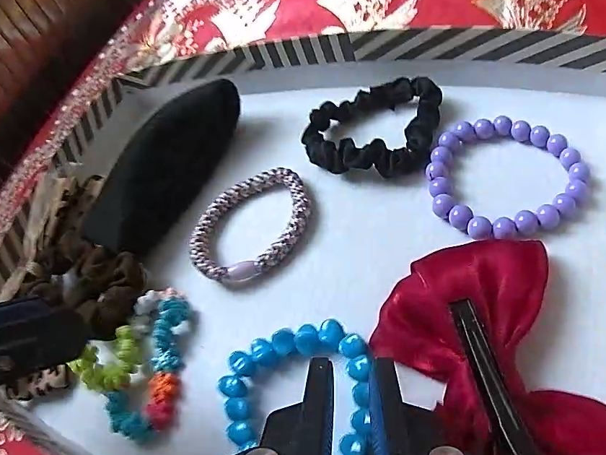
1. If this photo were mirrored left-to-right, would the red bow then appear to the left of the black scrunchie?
Yes.
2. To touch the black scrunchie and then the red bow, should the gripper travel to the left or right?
Right.
